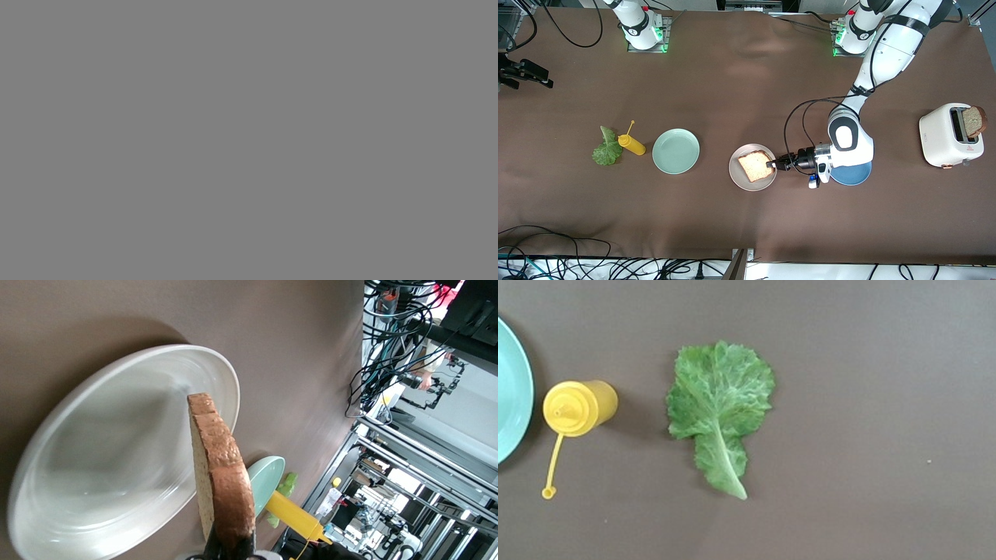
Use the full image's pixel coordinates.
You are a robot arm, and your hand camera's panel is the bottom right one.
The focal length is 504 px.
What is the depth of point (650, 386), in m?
0.565
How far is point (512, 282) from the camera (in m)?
0.547
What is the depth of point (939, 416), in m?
0.560
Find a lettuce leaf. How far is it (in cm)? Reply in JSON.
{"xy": [719, 405], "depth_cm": 54.7}
